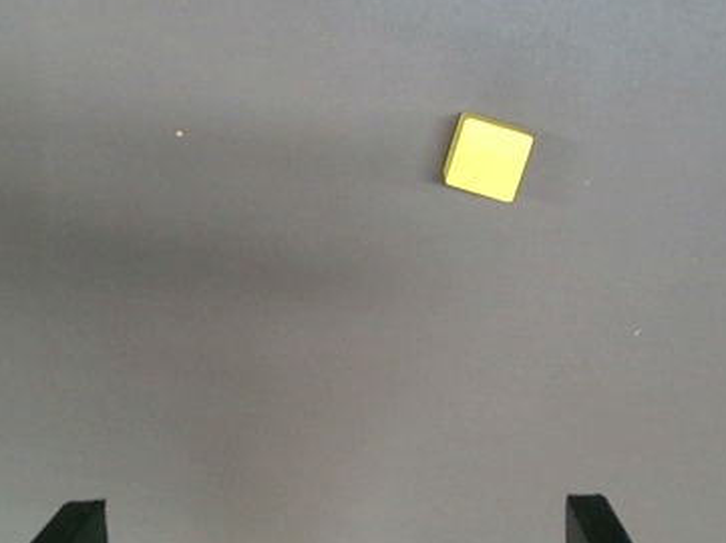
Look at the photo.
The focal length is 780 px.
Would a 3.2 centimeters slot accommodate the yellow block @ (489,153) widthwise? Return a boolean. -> False
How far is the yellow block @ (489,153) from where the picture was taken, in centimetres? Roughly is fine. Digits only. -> 54
